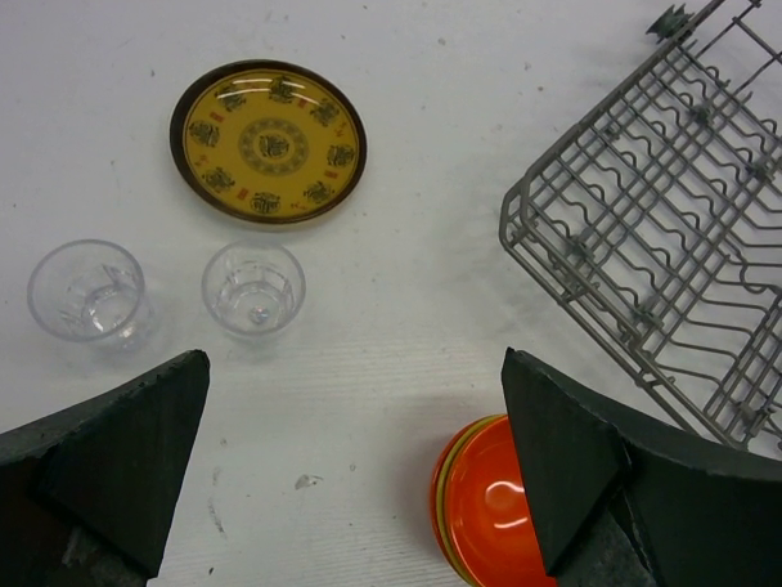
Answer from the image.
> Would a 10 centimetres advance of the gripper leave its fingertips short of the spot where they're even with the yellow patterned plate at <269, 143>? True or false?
true
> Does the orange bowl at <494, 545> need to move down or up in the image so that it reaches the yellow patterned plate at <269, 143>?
up
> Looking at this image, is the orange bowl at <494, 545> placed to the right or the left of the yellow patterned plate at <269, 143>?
right
